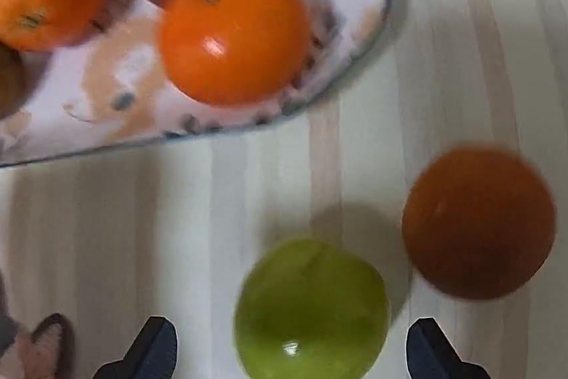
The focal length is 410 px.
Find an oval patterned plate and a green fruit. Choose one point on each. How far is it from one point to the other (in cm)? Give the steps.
Oval patterned plate: pixel (106, 91), depth ≈ 19.3 cm
Green fruit: pixel (313, 304), depth ≈ 11.8 cm
Offset in the image plane ≈ 13.8 cm
Depth offset = 19.3 - 11.8 = 7.5 cm
Total distance = sqrt(offset in the image plane^2 + depth offset^2) = sqrt(13.8^2 + 7.5^2) = 15.7 cm
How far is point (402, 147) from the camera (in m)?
0.169
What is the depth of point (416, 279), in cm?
16.2
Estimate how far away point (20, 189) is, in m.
0.207
